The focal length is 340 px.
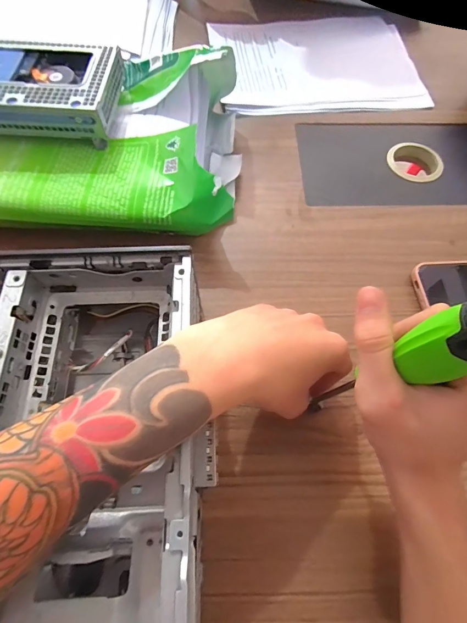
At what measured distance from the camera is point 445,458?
18.1 cm

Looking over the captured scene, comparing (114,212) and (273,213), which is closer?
(114,212)

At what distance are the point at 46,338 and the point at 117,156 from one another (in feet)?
0.682

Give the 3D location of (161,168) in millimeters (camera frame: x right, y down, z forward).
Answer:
(-73, -145, 341)

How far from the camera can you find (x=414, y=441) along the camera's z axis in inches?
6.93

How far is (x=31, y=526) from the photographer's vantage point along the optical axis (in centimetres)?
14.8

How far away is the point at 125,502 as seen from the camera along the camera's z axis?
8.37 inches

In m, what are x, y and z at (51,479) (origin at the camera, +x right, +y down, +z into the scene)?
(-0.083, 0.076, 0.153)

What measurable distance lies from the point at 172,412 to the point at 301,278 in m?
0.232

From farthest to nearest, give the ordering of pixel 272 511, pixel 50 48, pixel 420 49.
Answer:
pixel 420 49
pixel 50 48
pixel 272 511

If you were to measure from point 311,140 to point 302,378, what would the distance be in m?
0.371

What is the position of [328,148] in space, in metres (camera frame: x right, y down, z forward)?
(0.128, -0.218, 0.450)

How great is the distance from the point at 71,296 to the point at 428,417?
0.265 meters

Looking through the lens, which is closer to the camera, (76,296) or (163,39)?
(76,296)

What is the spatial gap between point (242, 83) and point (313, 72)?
12.5 cm

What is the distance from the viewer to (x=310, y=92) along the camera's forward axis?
50.5 centimetres

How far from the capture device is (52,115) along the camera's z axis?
0.326 m

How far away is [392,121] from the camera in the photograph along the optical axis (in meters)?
0.483

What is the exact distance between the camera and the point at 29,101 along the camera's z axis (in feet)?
1.057

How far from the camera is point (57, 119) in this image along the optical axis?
33.0cm

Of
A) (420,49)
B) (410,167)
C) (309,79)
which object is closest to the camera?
(410,167)

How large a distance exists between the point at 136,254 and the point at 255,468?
0.653 feet

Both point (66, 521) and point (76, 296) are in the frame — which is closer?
point (66, 521)
